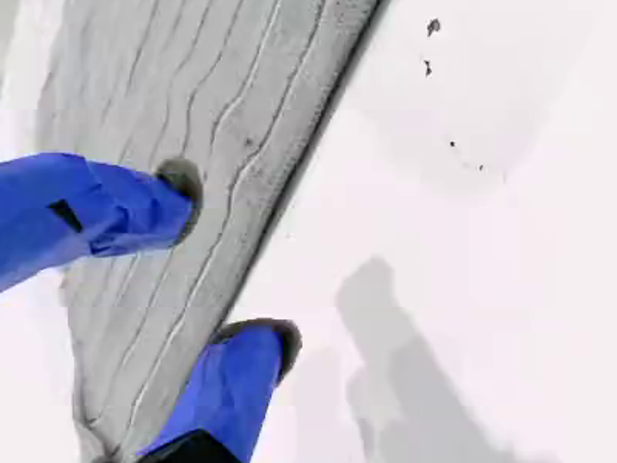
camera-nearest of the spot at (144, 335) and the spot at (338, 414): The spot at (338, 414).
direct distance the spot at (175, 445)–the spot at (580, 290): 7 cm.
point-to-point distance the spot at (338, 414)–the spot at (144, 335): 13 cm.
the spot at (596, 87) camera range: 12 cm.
